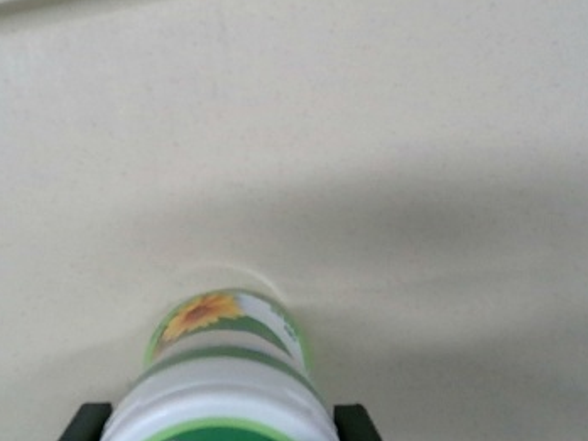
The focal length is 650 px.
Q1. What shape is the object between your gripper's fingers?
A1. Round, like a cylinder.

Q2. what's the real distance the point at (196, 289) to the point at (487, 7)
Answer in cm. Round it. Write numbers in words.
A2. Twelve centimetres.

Q3. Could you estimate how far the point at (29, 308) is from the camera? Answer in cm. Round it. Write numbers in words.
A3. Twenty centimetres.

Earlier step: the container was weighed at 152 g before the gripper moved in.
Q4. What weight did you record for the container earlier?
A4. 152 g

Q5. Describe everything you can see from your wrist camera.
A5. A white and green cylindrical container with a yellow-orange flower on its label is at the bottom of the view, between two black gripper fingertips. Behind it is a plain, pale off-white surface with soft shadows across it. Nothing else stands out in the scene.

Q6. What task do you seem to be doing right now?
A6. I seem to be gripping a container to pick it up or set it down.

